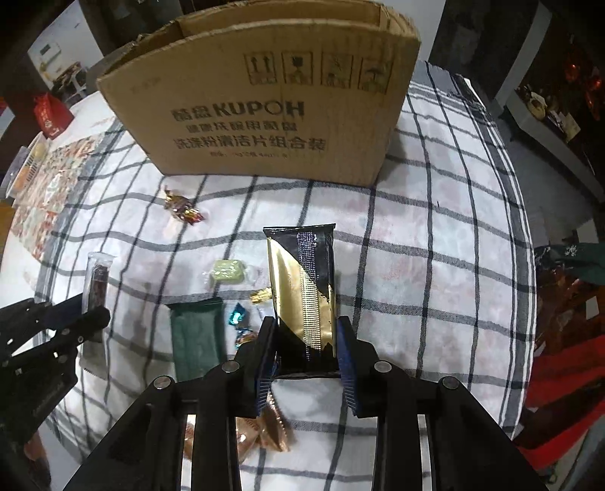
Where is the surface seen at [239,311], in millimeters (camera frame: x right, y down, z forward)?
(-48, 38, 162)

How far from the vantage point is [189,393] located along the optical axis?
66mm

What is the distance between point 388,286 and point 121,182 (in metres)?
0.322

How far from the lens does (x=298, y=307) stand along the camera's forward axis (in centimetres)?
11.3

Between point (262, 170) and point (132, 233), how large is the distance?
0.151 meters

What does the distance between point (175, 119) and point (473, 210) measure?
0.285 metres

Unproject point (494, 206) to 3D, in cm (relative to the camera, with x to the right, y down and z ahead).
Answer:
(21.1, -5.9, 19.3)

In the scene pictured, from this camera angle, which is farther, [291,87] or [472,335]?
[472,335]

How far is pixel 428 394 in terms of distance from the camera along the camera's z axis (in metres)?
0.064

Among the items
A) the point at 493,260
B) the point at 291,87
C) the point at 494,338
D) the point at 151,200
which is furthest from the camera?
the point at 151,200

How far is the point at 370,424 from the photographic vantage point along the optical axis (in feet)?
0.462

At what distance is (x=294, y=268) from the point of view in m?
0.114

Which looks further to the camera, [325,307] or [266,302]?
[266,302]

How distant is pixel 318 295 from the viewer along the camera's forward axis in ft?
0.370

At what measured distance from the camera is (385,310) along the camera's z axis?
16.8 centimetres

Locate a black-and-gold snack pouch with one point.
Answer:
(302,286)

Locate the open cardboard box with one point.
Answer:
(264, 113)

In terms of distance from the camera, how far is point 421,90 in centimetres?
25.9

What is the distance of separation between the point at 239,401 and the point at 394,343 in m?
0.131
